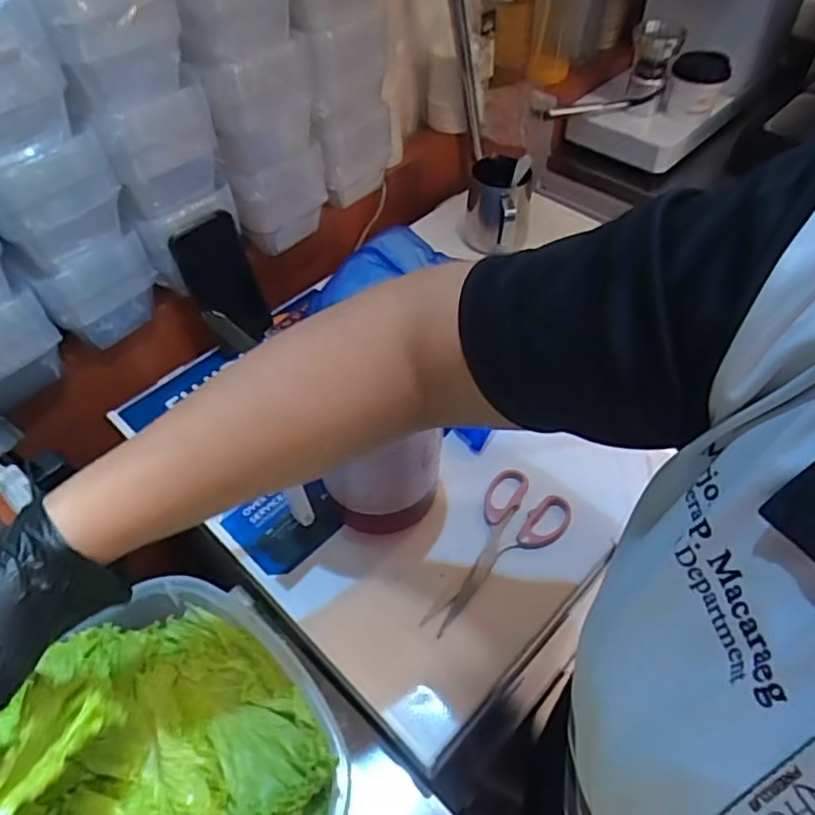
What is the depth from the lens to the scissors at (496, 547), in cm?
60.4
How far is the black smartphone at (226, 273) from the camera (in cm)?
75.6
